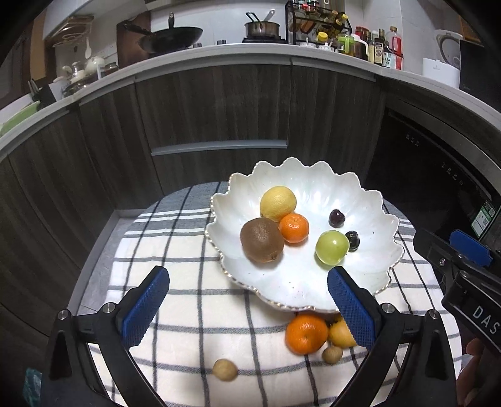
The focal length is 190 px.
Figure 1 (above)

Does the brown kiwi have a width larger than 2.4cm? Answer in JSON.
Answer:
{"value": true}
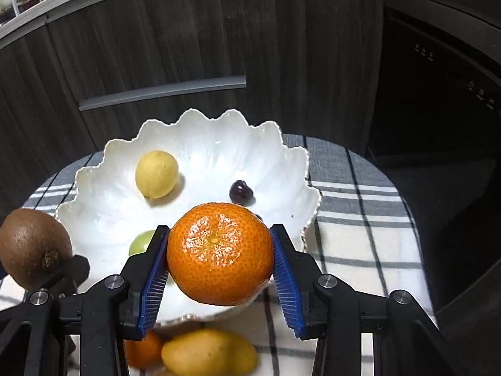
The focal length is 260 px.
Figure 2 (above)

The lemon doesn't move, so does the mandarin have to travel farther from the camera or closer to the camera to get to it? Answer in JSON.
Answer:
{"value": "farther"}
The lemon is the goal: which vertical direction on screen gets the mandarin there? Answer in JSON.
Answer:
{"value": "up"}
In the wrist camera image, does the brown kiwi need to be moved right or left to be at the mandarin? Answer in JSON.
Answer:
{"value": "right"}
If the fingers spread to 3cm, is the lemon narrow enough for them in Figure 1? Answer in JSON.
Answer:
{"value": false}
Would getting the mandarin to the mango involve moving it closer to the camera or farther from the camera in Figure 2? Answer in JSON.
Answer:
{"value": "farther"}
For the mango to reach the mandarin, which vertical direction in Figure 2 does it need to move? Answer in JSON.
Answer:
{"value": "up"}
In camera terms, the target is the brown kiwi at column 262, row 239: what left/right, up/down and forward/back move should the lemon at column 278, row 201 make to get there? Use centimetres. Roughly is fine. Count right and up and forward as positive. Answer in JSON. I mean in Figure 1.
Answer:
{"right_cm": -3, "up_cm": -5, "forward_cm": -5}
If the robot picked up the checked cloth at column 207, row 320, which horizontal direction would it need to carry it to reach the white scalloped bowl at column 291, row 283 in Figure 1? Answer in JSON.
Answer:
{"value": "right"}
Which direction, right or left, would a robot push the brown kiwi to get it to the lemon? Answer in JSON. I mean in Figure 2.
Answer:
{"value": "right"}
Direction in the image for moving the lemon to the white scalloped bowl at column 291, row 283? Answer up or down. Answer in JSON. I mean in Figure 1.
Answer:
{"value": "down"}
